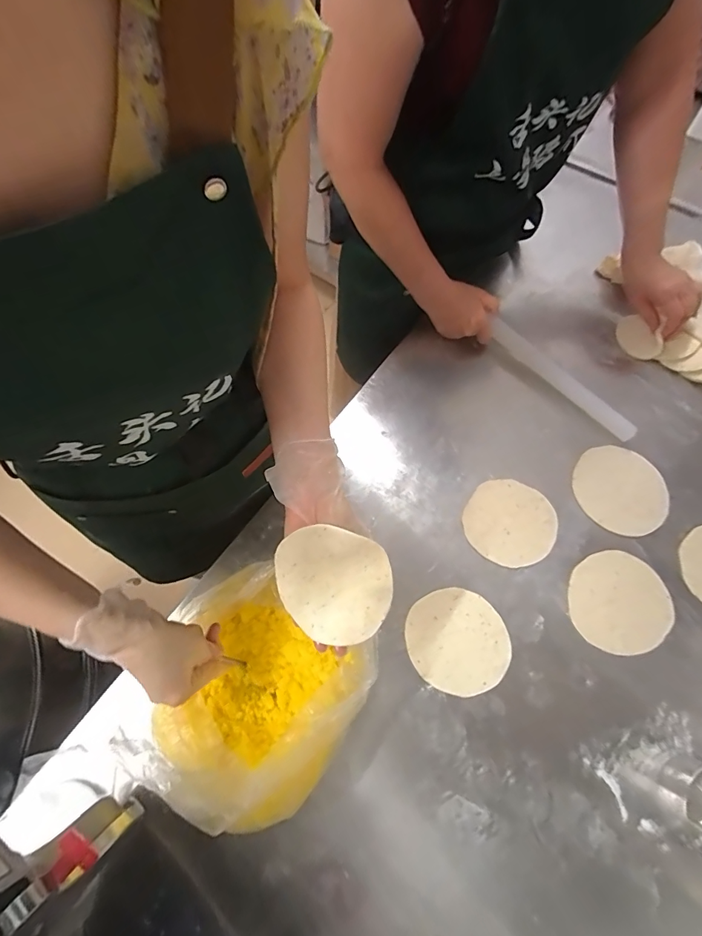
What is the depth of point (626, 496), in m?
0.573
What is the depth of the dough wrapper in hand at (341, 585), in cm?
40.2
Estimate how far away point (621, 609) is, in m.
0.521
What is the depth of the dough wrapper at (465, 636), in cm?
51.5
